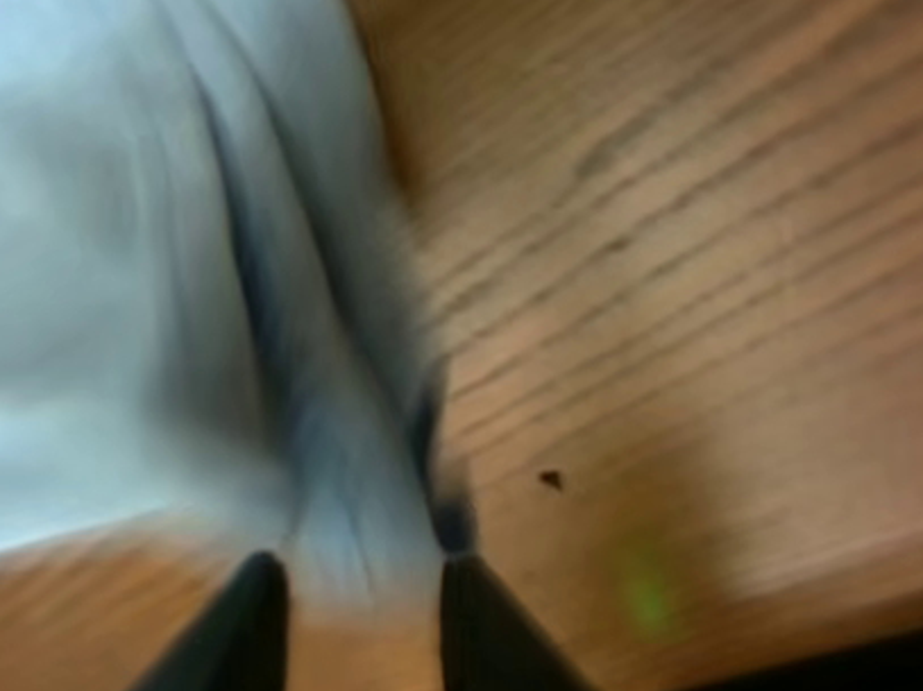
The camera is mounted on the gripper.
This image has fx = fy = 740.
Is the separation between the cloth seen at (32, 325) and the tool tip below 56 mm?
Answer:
No
